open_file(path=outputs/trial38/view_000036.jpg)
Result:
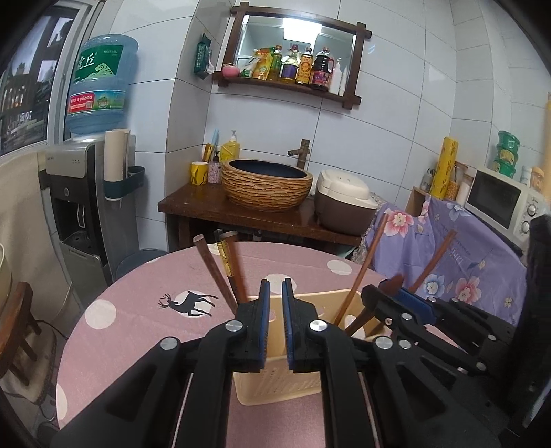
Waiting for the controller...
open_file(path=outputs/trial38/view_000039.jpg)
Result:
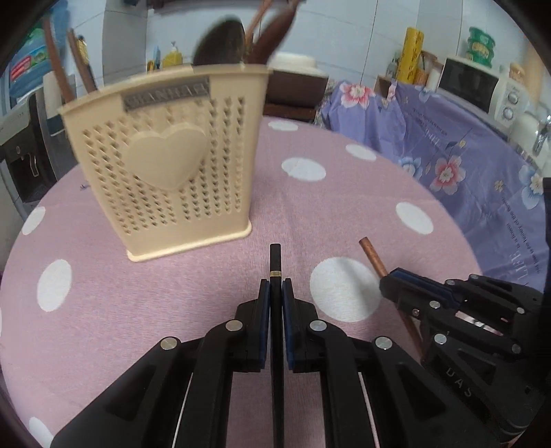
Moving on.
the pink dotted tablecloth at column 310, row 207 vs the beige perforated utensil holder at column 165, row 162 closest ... The beige perforated utensil holder.
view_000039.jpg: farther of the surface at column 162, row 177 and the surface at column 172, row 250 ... The surface at column 172, row 250.
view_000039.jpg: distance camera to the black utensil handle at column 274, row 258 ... 5.4 in.
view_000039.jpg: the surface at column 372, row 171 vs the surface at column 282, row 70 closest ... The surface at column 372, row 171.
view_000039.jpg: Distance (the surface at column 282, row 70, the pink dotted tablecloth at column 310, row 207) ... 20.0 in.
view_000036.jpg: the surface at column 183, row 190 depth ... 34.4 in.
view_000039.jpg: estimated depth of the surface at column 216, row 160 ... 5.5 in.
